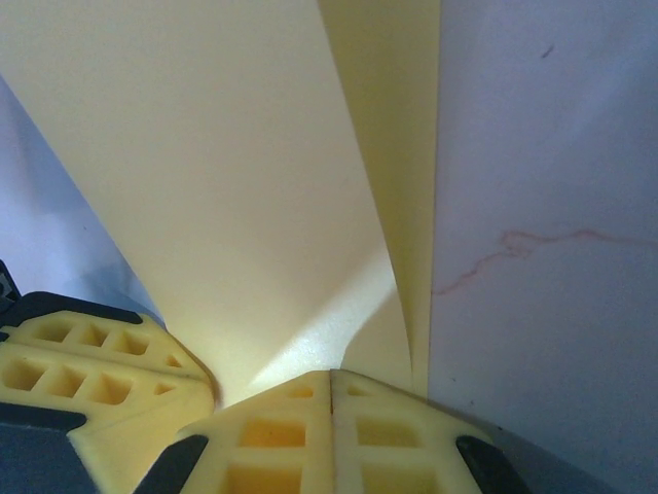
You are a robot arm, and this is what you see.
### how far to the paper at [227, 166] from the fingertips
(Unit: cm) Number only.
5.7

